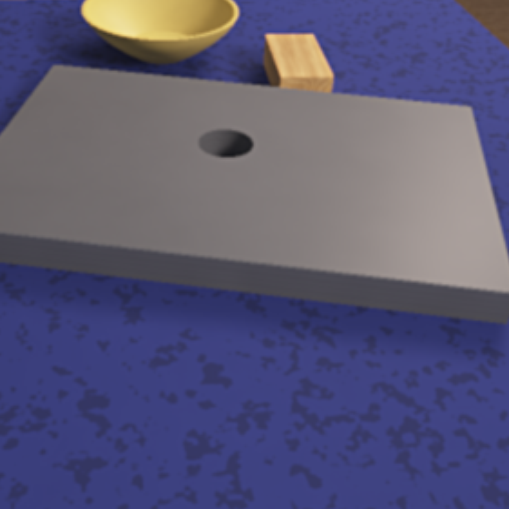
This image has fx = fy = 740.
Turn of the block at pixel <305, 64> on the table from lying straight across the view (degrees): 82°
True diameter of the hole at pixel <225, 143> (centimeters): 2.5cm
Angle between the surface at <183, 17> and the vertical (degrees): 51°
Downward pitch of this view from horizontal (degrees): 38°
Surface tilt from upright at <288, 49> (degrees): 90°
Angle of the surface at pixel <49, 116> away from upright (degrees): 90°
